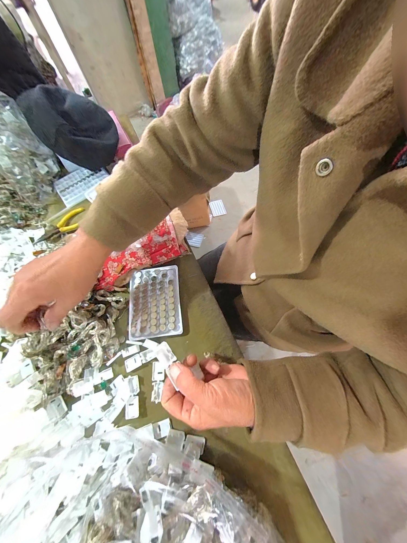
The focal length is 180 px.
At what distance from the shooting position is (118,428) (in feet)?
0.89

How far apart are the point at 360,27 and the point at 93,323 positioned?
0.43 meters

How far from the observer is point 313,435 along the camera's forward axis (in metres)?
0.19

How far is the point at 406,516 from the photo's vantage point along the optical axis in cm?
67.3

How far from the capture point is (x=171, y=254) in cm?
36.7

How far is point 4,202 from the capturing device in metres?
0.41

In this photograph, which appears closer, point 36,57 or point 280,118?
point 280,118

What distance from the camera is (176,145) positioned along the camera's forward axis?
242 millimetres

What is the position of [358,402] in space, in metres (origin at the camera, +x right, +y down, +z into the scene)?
(0.168, 0.143, 0.200)

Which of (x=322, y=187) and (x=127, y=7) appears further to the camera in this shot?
(x=127, y=7)

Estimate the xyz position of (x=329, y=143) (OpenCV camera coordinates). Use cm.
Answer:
(8.5, -8.6, 12.5)

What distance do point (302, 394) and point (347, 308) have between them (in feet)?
0.34

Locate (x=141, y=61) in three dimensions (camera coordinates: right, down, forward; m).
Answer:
(-0.432, -1.452, 1.278)

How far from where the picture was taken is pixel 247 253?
0.40 m

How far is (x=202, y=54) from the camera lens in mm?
1367

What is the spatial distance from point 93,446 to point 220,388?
22.0cm

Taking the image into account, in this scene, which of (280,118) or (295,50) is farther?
(280,118)

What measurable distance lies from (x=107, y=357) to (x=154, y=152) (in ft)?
1.05

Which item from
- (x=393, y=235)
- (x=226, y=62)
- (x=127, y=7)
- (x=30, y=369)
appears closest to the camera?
(x=393, y=235)

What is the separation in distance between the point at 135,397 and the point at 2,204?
1.654 feet

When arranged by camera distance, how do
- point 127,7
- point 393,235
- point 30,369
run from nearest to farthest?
point 393,235
point 30,369
point 127,7

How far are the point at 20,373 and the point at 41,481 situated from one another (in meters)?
0.15

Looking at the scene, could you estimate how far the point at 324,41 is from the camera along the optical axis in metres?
0.13
